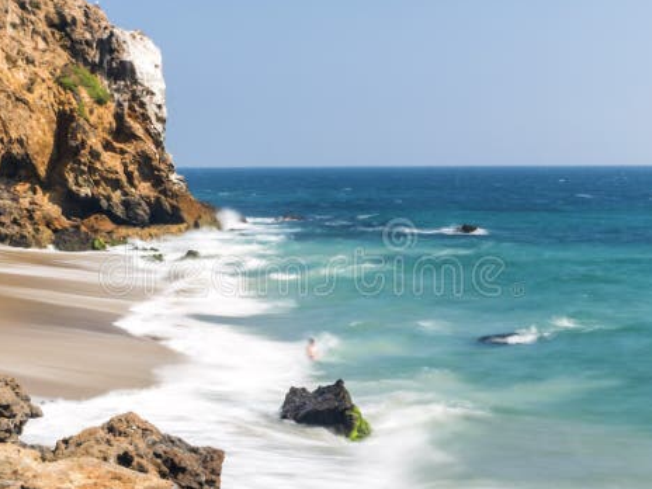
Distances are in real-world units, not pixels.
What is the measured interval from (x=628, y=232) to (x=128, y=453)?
187 feet

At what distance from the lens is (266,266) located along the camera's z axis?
127 feet

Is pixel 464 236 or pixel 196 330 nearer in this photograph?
pixel 196 330

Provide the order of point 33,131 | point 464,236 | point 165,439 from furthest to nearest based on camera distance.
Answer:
point 464,236, point 33,131, point 165,439

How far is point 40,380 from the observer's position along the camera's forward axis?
46.2 ft

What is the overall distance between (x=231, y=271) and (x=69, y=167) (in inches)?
521

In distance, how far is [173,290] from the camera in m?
29.3

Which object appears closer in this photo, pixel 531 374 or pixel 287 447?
pixel 287 447

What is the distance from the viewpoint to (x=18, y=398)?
8.29 meters

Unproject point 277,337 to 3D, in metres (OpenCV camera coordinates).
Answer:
(-1.37, 2.64, 23.12)

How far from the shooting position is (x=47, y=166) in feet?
141

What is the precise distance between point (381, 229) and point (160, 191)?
1992cm

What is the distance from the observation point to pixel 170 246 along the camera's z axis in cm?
4355

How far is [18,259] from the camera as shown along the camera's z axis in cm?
3068

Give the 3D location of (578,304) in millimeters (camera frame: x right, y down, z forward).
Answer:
(9249, 2198, 30246)

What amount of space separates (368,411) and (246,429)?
3.29 meters

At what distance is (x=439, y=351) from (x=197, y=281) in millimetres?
12869

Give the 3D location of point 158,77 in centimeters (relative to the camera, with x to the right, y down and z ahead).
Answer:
(-1059, -1048, 5169)

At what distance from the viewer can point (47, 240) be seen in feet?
123

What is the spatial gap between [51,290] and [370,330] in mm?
9581

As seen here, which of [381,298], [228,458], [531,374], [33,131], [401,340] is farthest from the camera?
[33,131]

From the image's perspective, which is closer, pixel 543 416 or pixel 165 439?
pixel 165 439

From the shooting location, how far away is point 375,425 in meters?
15.7
